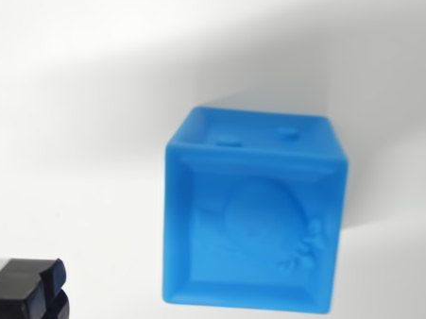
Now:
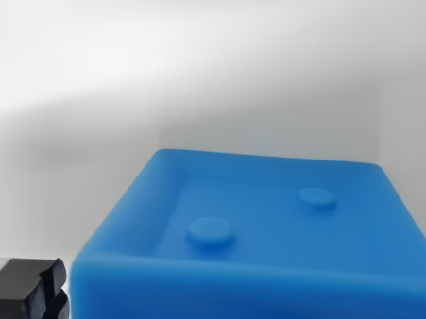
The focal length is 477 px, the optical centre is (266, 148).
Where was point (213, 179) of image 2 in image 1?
[228, 121]
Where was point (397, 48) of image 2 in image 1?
[337, 47]
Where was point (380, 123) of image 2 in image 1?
[328, 92]
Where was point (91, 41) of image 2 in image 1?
[156, 42]
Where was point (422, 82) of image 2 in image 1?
[352, 67]
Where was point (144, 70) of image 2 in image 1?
[187, 59]
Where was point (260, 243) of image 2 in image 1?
[254, 144]
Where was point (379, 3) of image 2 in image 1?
[325, 20]
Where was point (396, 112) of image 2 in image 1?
[337, 85]
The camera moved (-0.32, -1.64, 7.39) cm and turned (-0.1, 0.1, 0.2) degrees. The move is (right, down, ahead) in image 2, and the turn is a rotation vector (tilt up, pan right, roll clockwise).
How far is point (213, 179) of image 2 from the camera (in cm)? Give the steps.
Same point in image 1: (228, 121)
Lens distortion: small
With the camera's turn undone = (228, 121) rotated by (0.1, -0.1, -0.2) degrees = (227, 120)
Shift in y = 120 - 179 = -59 px
Pixels from centre = 120 - 148 = -28 px
Depth = (focal length * move down - pixels from centre * move ahead) / shift = (477 * (-1.64) - (-28) * 7.39) / (-59) = (-782.28 - (-206.92)) / (-59) = -575.36 / (-59) = 9.8 cm
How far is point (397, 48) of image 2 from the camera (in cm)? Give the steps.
Same point in image 1: (337, 47)
Lens distortion: small
With the camera's turn undone = (337, 47) rotated by (0.1, -0.1, -0.2) degrees = (336, 46)
Shift in x = 336 - 397 = -61 px
Pixels from centre = 336 - 266 = 70 px
Depth = (focal length * move right - pixels from centre * move ahead) / shift = (477 * (-0.32) - 70 * 7.39) / (-61) = (-152.64 - 517.3) / (-61) = -669.94 / (-61) = 11.0 cm
